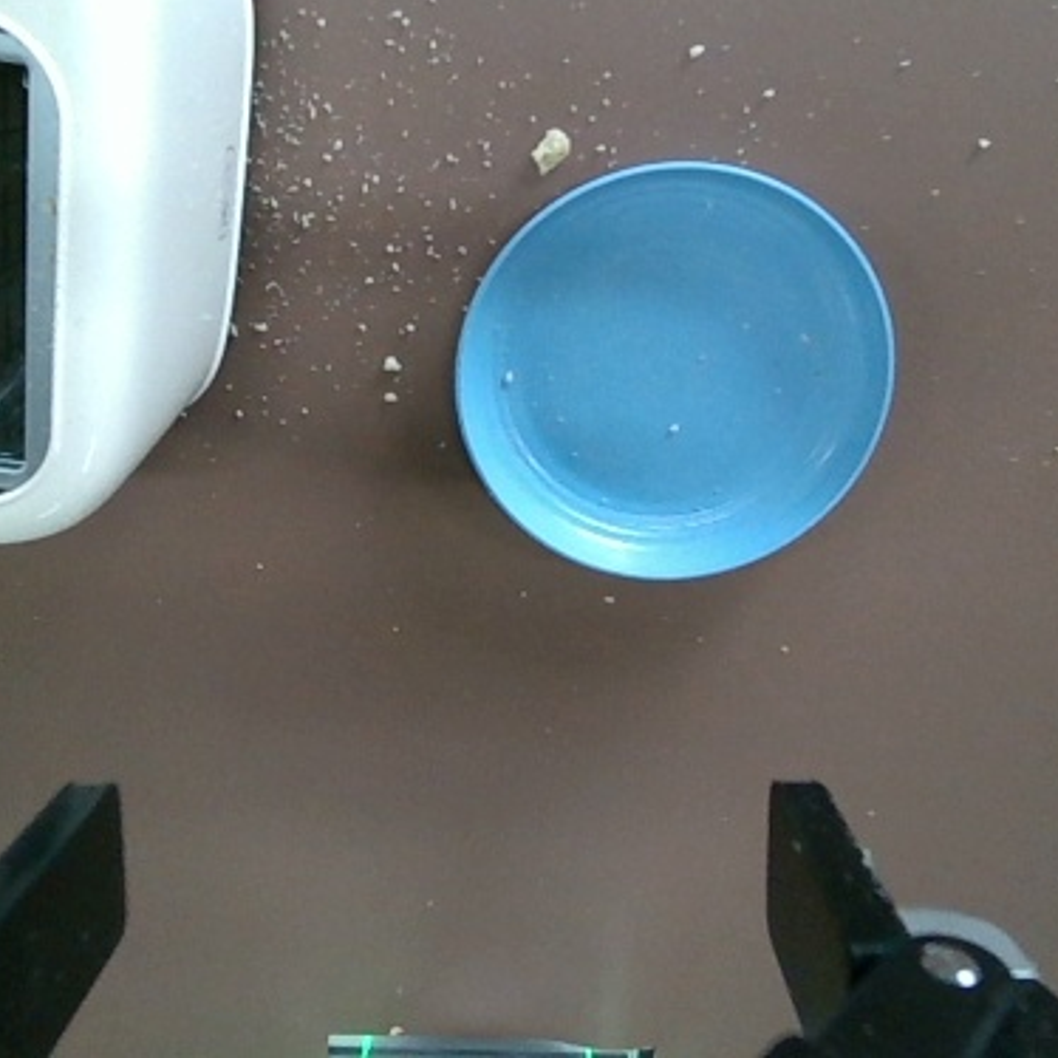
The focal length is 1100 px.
The scene depth at the blue plate located at (674, 343) is 0.50 m.
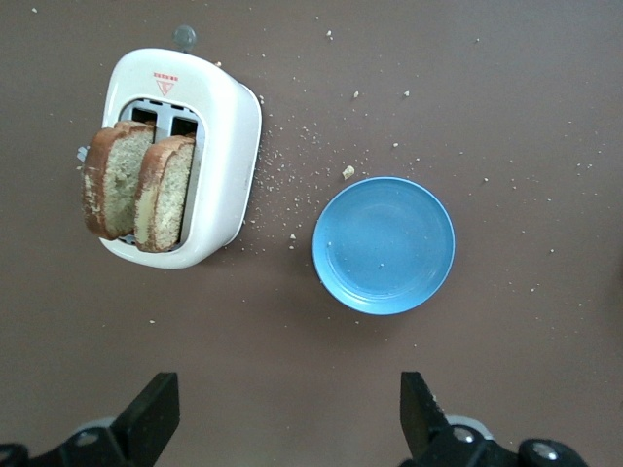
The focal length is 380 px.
The scene depth at the blue plate located at (384, 235) is 0.54 m.
